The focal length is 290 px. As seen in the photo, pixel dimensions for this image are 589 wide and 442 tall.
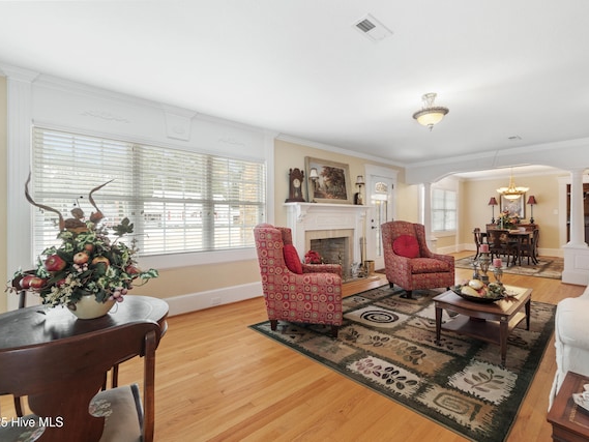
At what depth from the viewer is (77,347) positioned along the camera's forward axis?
73 centimetres

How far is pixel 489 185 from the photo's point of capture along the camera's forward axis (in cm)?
912

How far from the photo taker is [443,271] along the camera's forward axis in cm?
414

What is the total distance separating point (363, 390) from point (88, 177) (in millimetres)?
3211

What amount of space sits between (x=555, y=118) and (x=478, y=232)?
14.1ft

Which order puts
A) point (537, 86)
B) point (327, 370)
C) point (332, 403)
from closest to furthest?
1. point (332, 403)
2. point (327, 370)
3. point (537, 86)

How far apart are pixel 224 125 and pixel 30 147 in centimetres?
203

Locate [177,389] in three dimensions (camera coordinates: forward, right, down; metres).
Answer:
(2.06, -0.83, 1.19)

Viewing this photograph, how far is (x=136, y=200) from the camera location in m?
3.30

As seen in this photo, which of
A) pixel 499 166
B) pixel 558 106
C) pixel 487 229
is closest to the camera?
pixel 558 106

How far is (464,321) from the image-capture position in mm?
2834

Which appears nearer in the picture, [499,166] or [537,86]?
[537,86]

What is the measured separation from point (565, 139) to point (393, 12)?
4.91 m

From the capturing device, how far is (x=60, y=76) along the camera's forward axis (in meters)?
2.76

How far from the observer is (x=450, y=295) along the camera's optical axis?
2756 millimetres

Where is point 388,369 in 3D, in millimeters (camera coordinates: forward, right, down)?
(2253, 741, 1163)

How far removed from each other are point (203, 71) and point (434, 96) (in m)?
2.37

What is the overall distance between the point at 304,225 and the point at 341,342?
2263 mm

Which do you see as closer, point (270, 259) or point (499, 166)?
point (270, 259)

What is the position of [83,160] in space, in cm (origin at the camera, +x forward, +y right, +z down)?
(297, -213, -61)

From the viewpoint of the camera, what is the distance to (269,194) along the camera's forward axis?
4413 mm

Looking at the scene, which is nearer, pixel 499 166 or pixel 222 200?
pixel 222 200

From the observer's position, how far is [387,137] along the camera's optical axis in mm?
4734
